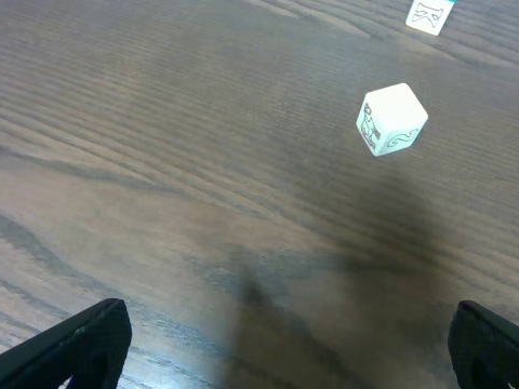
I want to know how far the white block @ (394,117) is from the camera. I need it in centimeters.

20.8 centimetres

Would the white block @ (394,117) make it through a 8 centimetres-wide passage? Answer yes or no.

yes

